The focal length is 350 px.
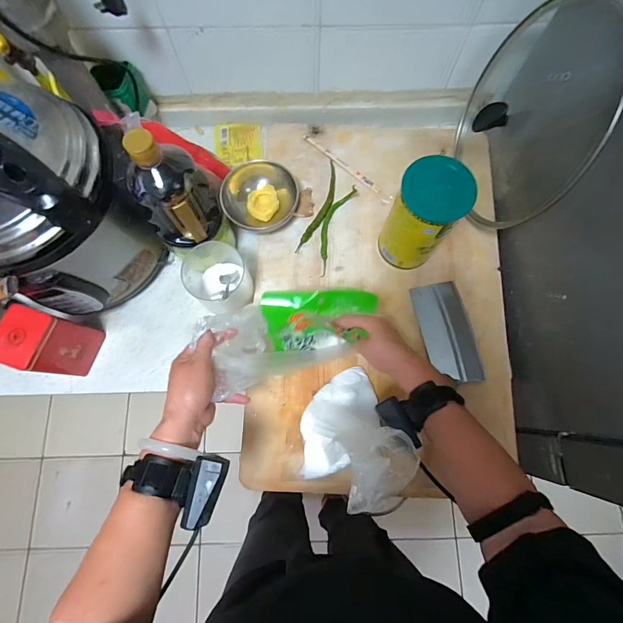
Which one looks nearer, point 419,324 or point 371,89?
point 419,324

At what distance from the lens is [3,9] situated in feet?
1.347

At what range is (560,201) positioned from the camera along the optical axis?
1.490 feet

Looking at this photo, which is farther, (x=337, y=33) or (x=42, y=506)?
(x=42, y=506)

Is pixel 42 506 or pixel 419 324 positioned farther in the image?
pixel 42 506

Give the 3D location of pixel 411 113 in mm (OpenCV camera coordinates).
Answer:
(203, -405, 705)

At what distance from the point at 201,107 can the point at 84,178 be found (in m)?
0.357

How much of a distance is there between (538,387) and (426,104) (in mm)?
573

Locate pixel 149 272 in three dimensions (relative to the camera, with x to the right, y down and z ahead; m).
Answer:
(-0.295, -0.071, 0.629)

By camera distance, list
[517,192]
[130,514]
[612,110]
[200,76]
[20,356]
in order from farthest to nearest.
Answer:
[200,76]
[517,192]
[20,356]
[612,110]
[130,514]

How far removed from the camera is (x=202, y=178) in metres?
0.496

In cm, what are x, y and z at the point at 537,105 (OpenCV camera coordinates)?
(34.5, -31.5, 52.7)

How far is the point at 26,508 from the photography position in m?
1.291

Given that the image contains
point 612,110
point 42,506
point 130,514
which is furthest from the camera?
point 42,506

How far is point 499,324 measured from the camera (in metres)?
0.612

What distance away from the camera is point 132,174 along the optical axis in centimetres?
44.1

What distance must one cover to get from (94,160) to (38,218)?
104mm

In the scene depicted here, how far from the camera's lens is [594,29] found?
0.441 meters

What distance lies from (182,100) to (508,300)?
0.740 meters

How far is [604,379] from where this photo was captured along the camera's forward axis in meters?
0.450

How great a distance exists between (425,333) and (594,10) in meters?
0.483

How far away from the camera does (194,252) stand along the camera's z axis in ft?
1.831

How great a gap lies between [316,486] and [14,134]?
63.0 centimetres
